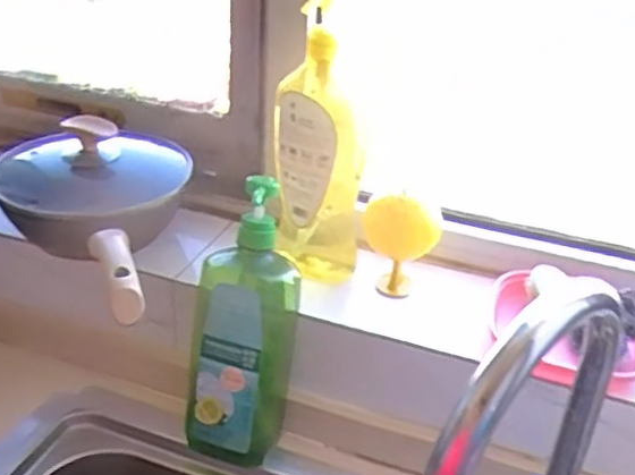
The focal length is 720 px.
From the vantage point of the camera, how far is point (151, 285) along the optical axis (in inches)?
29.95

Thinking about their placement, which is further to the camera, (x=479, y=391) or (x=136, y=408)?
(x=136, y=408)

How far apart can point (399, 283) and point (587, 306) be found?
36.0cm

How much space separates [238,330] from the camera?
65.0 cm

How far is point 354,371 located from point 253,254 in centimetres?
16.9

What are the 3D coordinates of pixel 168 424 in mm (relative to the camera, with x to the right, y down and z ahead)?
(-160, 201, 777)

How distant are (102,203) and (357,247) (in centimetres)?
30.4

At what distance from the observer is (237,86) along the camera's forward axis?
860 millimetres

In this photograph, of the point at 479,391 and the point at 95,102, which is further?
the point at 95,102

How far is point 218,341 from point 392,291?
0.631 feet

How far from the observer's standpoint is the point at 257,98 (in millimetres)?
855

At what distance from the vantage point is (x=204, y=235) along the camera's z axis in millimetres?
836

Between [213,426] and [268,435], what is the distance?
53mm

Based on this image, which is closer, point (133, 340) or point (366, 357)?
point (366, 357)

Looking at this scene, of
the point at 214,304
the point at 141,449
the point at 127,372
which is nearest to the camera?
the point at 214,304

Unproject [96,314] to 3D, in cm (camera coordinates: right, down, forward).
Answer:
(-25.1, 8.8, 82.4)

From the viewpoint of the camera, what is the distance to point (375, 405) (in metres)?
0.734

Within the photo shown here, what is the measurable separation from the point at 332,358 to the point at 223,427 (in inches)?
4.96

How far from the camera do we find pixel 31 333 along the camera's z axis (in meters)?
0.869

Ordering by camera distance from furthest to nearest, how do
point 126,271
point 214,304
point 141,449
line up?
point 141,449 > point 214,304 > point 126,271

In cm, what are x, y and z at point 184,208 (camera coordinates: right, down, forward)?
(-15.5, -3.4, 83.8)

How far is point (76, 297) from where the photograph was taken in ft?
2.729

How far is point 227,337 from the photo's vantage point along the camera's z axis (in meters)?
0.657
